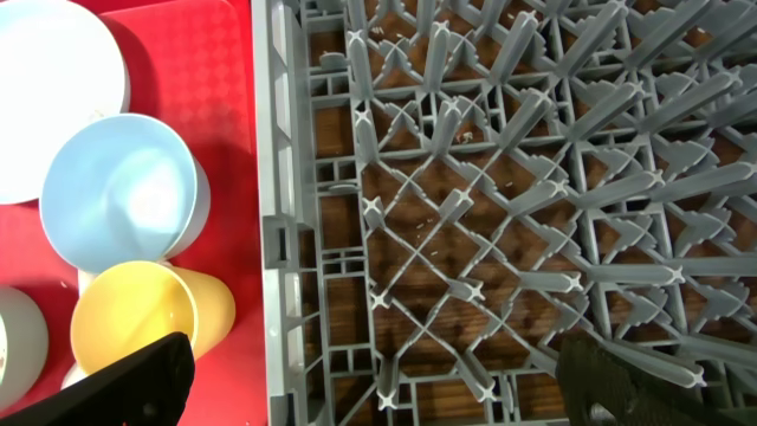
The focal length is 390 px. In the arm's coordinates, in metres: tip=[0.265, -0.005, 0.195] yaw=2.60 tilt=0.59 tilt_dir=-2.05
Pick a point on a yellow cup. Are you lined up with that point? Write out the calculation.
Yellow cup: pixel (136, 314)
Where the gripper would land: (384, 307)
Offset right in the picture ≈ -0.177 m
Offset up in the picture ≈ -0.011 m
Picture right, in the arm's axes = (cos(yaw), sin(yaw)) = (cos(2.60), sin(2.60)) = (-0.857, 0.516)
Picture up, in the arm's axes = (-sin(yaw), cos(yaw)) = (-0.516, -0.857)
Move = offset right × picture right + offset up × picture up = -0.177 × (-0.857, 0.516) + (-0.011) × (-0.516, -0.857) = (0.157, -0.082) m
New position = tip + move = (0.265, -0.005) + (0.157, -0.082) = (0.422, -0.087) m
Distance to move = √(0.157² + (-0.082)²) = 0.177 m
Lined up (within 0.02 m)? 0.177 ≥ 0.02, so no
